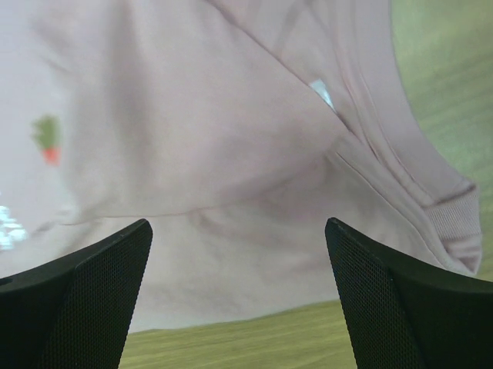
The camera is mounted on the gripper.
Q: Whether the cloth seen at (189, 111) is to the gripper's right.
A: no
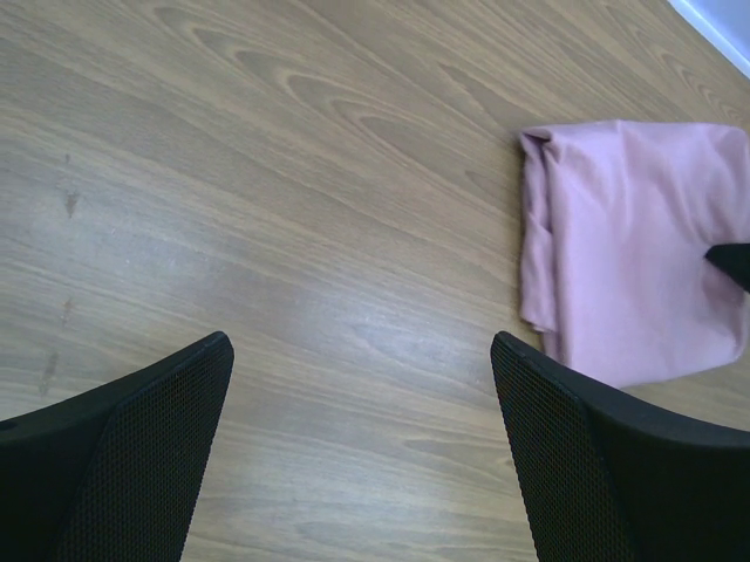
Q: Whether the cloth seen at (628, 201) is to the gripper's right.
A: yes
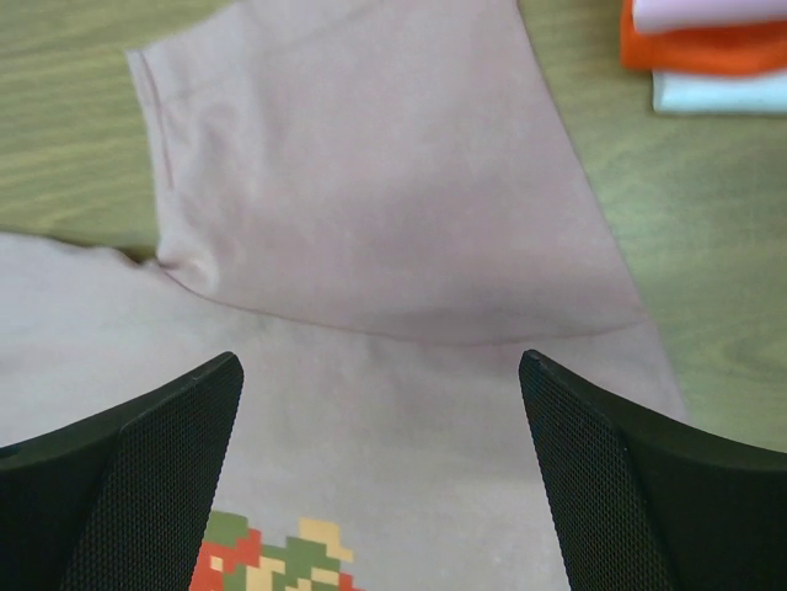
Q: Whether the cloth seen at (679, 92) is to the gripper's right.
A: yes
